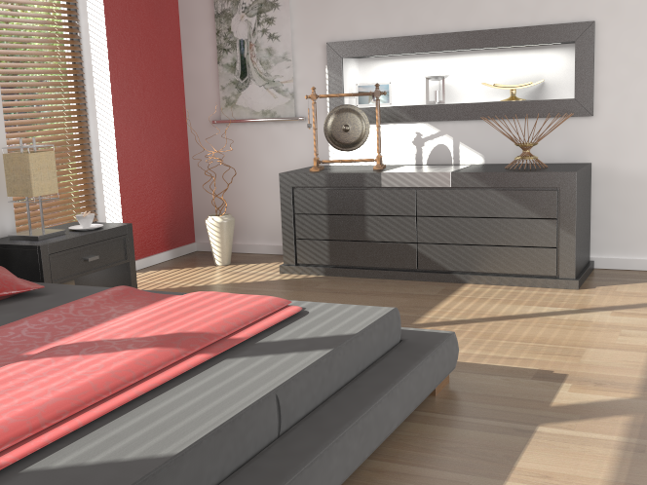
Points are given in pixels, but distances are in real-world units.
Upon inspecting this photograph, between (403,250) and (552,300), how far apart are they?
93 centimetres

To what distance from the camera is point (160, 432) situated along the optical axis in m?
1.95

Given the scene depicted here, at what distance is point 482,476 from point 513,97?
3220mm

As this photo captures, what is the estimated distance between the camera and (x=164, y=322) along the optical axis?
8.97 ft

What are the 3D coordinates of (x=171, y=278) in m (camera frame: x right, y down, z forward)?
(-0.93, 0.22, 5.23)

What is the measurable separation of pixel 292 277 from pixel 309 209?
409 millimetres

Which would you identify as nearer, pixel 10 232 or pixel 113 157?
pixel 10 232

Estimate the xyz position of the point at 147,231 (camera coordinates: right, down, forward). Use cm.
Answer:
(-116, -7, 564)

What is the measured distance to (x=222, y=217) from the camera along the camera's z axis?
5.47m

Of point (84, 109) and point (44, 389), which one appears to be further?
point (84, 109)

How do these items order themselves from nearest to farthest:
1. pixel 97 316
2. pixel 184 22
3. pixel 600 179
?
1. pixel 97 316
2. pixel 600 179
3. pixel 184 22

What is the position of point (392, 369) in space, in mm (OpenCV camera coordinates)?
(216, 401, 2726)

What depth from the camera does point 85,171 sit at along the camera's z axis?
5.31 m

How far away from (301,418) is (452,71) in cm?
354

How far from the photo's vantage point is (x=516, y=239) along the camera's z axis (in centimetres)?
461

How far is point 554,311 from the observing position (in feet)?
13.4

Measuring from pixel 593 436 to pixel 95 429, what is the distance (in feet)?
4.90

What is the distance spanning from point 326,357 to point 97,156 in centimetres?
334

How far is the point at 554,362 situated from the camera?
131 inches

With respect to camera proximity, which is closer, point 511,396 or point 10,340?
point 10,340

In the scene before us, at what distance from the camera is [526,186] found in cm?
454

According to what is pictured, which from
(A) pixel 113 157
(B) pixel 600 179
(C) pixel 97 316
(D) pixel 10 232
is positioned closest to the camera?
(C) pixel 97 316

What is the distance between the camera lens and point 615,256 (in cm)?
496
